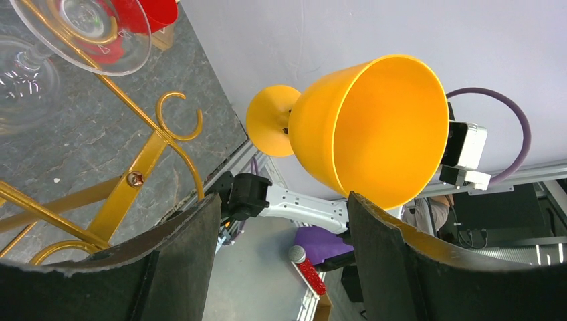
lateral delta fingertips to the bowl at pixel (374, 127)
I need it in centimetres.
Right 6.3 centimetres.
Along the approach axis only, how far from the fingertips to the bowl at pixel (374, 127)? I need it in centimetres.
Approx. 6.6 centimetres.
